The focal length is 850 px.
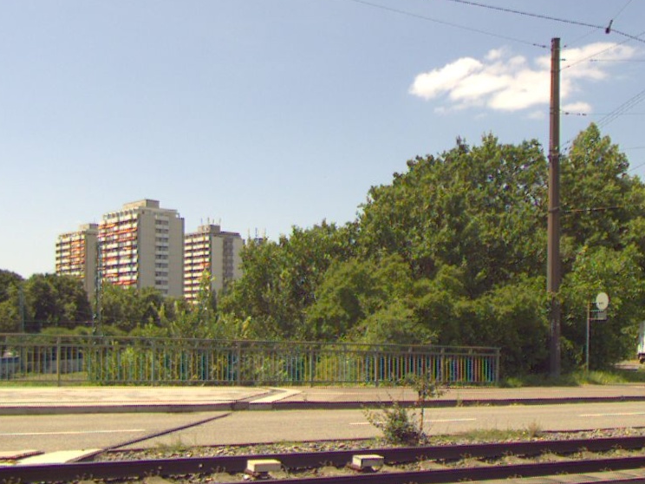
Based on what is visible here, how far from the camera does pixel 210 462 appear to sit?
331 inches

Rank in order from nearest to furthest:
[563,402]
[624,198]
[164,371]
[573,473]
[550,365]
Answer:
[573,473] < [563,402] < [164,371] < [550,365] < [624,198]

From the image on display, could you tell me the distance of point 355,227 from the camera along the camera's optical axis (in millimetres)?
34707

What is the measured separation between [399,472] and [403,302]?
19.5 metres

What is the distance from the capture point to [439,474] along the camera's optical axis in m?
7.25

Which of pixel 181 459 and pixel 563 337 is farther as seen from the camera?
pixel 563 337

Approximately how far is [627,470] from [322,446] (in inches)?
123

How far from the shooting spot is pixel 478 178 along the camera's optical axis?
38987mm

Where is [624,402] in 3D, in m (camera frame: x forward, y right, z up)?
(19.89, 6.98, -3.57)

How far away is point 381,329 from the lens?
26.8m

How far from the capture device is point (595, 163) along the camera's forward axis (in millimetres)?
44637

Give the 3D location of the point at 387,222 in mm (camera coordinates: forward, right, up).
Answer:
(31814, 2364, 671)

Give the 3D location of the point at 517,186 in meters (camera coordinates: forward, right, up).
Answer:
(40.06, 8.95, 2.39)

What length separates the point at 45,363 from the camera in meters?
19.9

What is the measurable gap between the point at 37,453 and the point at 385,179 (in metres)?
32.6

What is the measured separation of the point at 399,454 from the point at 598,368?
23421mm

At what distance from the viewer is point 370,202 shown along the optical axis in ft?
104

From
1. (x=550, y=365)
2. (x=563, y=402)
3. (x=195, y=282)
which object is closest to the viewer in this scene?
(x=563, y=402)

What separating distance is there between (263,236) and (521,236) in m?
10.2

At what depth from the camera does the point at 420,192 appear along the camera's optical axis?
104ft

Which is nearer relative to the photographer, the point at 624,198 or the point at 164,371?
the point at 164,371

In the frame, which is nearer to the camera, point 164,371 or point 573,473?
point 573,473

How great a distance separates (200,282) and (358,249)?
10443mm
